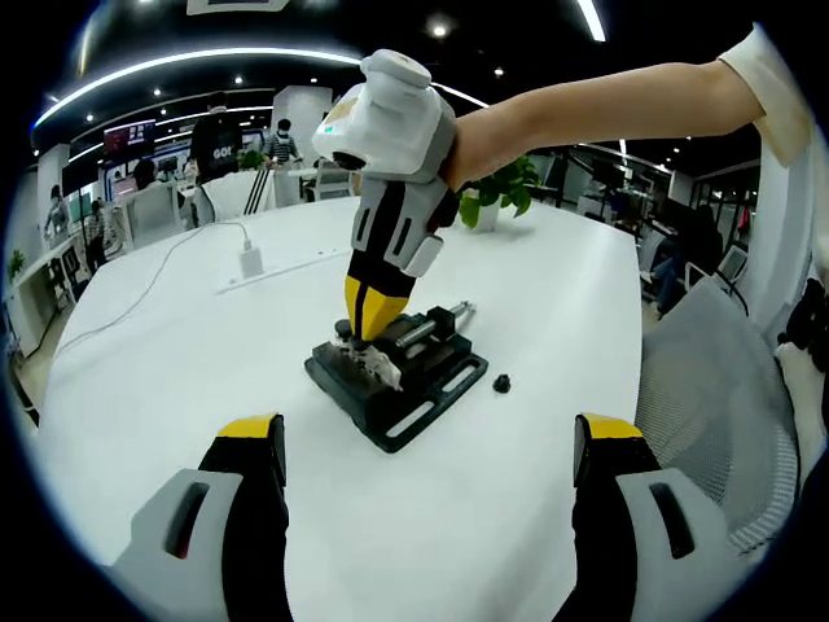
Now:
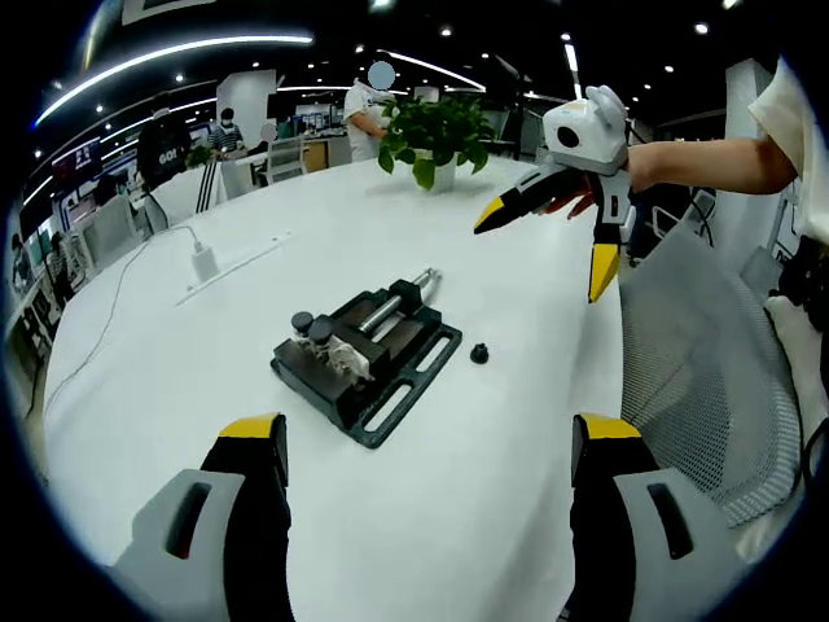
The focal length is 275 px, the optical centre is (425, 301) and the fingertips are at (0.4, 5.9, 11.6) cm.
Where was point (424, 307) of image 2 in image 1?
[456, 335]
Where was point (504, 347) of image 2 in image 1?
[526, 381]
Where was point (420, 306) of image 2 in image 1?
[453, 333]
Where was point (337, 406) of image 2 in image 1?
[364, 409]
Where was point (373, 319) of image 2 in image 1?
[409, 337]
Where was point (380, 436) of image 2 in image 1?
[399, 442]
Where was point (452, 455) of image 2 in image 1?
[466, 470]
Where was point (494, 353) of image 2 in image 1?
[516, 385]
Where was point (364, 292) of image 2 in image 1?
[402, 314]
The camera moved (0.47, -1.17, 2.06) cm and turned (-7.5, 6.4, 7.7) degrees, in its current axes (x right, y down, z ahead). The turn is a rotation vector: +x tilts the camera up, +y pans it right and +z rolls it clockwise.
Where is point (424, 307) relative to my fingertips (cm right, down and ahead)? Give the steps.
In image 1: (456, 335)
Lens distortion: too large to triangulate
Estimated depth ~ 28.1 cm
Right of the camera = (x - centre x) * depth / focal length = (424 - 425) * 28.1 / 275 = -0.1 cm
Down from the camera = (y - centre y) * depth / focal length = (307 - 301) * 28.1 / 275 = 0.6 cm
Offset = (right, down, depth) - fingertips = (-0.1, 0.6, 28.1) - (0.4, 5.9, 11.6) = (-0.5, -5.3, 16.5) cm
Between the fingers? no
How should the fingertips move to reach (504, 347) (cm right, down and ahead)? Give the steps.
In image 1: (526, 381)
Lens distortion: too large to triangulate
Estimated depth ~ 27.0 cm
Right of the camera ~ 8.1 cm
Down from the camera ~ 4.8 cm
Offset = (right, down, depth) - fingertips = (8.1, 4.8, 27.0) - (0.4, 5.9, 11.6) = (7.7, -1.1, 15.4) cm
Between the fingers? no
